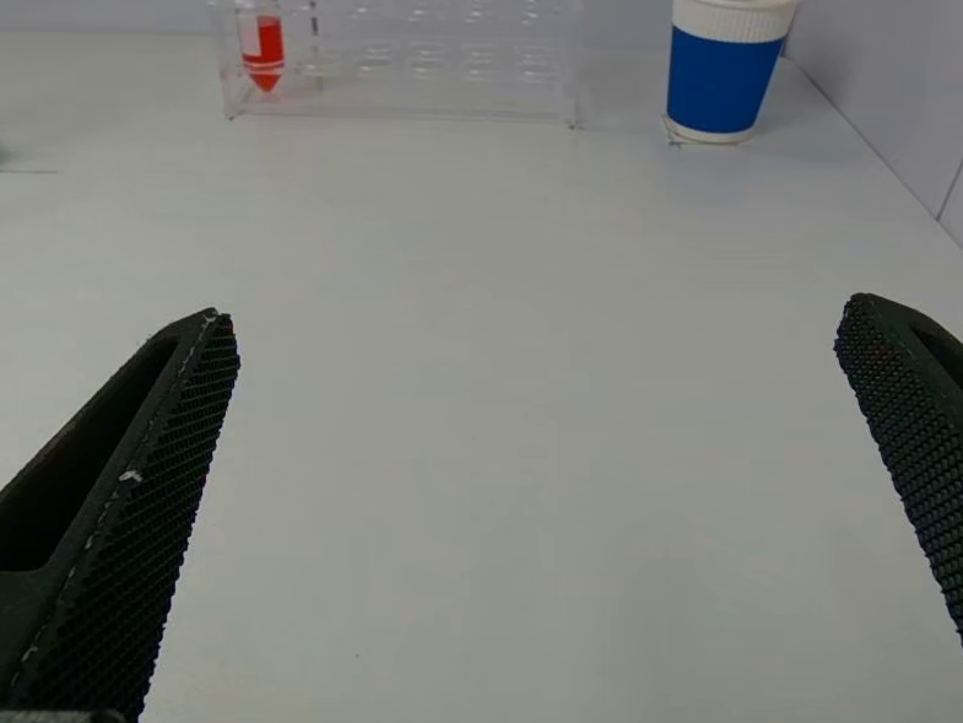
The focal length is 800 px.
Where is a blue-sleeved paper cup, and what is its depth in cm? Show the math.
Pixel: (729, 32)
Edge pixels: (671, 54), (775, 61)
Apparent size = sqrt((775 - 671)**2 + (61 - 54)**2) = 104 px
Physical size ~ 6.3 cm
Distance = focal length * physical size / apparent size = 800 * 6.3 / 104 = 48.5 cm
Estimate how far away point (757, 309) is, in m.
0.38
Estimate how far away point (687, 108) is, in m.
0.52
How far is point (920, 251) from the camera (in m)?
0.43
